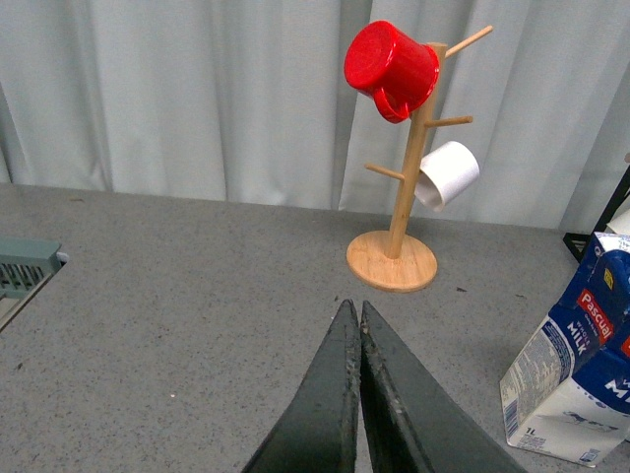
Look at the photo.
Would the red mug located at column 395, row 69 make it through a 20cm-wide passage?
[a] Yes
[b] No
[a]
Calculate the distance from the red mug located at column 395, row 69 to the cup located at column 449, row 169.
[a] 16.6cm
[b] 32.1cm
[a]
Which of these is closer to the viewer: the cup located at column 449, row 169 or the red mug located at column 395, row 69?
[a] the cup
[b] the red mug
[b]
